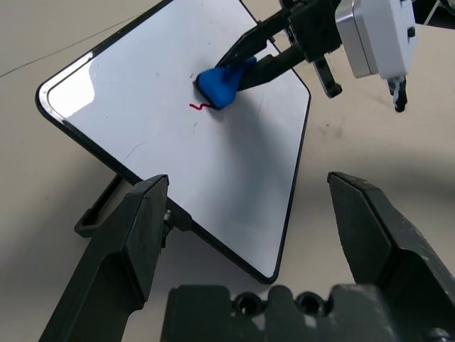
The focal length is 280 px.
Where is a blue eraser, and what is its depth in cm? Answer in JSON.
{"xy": [217, 83], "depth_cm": 23.5}
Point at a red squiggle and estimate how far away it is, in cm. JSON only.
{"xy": [202, 105], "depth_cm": 23.5}
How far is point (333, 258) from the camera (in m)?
0.238
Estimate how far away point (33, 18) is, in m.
0.497
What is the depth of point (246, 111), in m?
0.277
